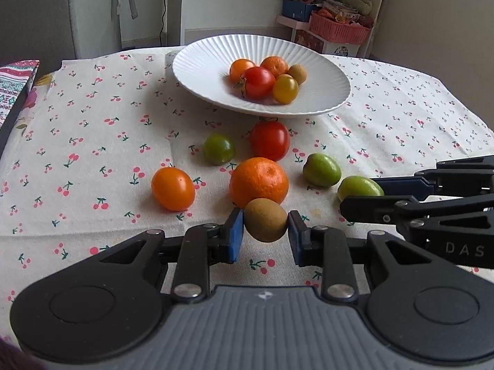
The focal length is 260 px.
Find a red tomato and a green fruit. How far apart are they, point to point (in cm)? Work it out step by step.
Red tomato: pixel (269, 138), depth ≈ 22.3 cm
Green fruit: pixel (322, 171), depth ≈ 21.2 cm
Gap in the image plane ≈ 5.1 cm
Depth gap = 22.3 - 21.2 = 1.1 cm
Total distance = √(gap in the image plane² + depth gap²) = √(5.1² + 1.1²) = 5.2 cm
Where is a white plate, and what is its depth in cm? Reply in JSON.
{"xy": [202, 64], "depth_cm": 29.8}
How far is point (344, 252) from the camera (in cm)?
8.1
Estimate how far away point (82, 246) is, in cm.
14.4
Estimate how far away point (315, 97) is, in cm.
28.9
